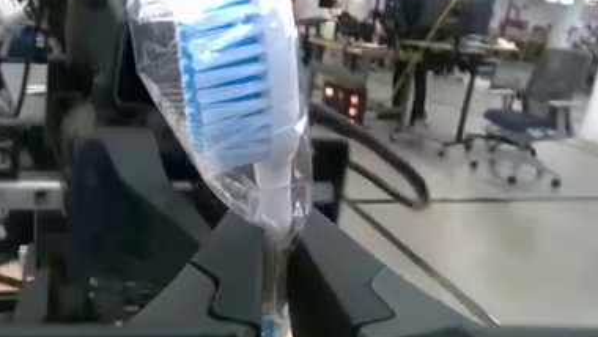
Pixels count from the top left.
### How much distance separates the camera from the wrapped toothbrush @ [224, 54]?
84 millimeters from the camera.

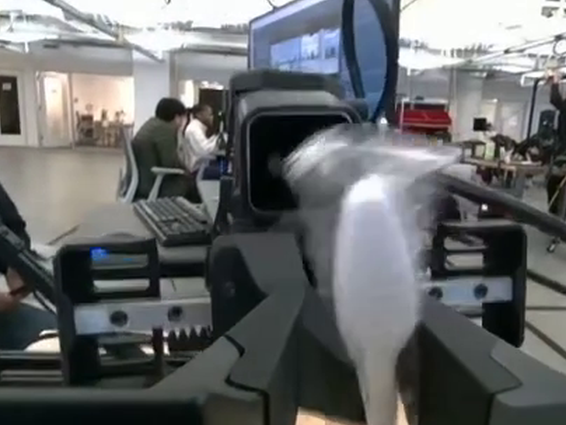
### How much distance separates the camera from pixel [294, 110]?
188 millimeters from the camera.

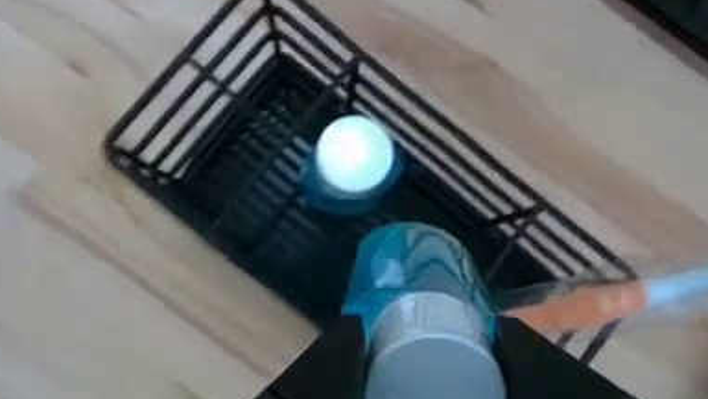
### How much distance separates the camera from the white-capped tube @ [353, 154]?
177 millimeters from the camera.

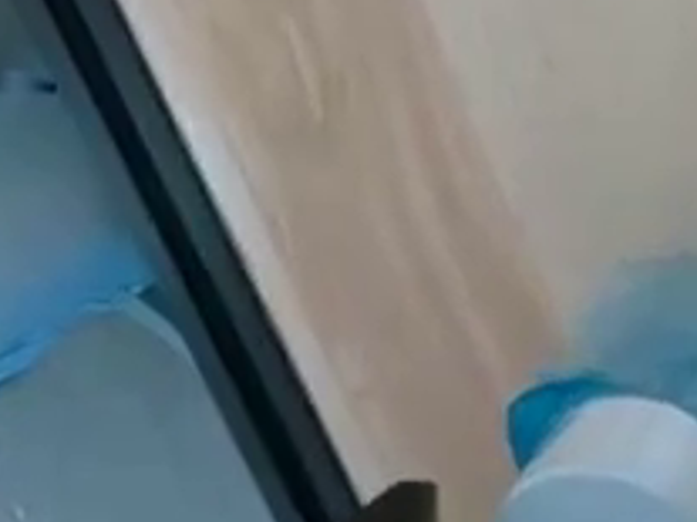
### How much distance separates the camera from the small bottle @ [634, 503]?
100 millimeters from the camera.

